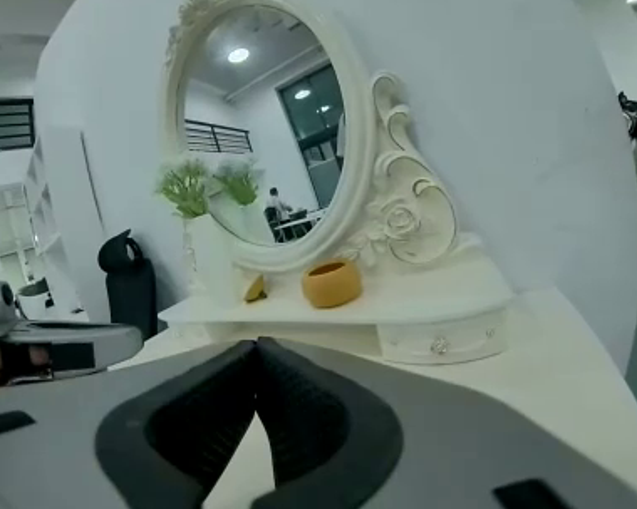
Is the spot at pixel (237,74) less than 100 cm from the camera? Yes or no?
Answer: yes
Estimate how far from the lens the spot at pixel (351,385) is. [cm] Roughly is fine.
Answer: 8 cm
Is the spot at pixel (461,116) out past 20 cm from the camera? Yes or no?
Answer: yes
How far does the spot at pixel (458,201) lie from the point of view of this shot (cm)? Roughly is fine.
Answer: 40 cm
